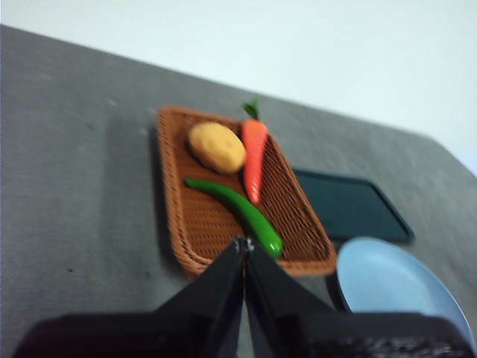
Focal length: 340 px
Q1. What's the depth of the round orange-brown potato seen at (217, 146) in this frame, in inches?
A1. 18

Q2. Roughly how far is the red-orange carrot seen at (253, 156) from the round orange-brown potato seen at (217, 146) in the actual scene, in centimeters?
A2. 6

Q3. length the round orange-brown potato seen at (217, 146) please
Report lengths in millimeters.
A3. 93

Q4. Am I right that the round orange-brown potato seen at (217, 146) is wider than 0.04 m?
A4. yep

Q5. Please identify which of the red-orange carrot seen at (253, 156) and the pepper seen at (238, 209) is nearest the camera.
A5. pepper

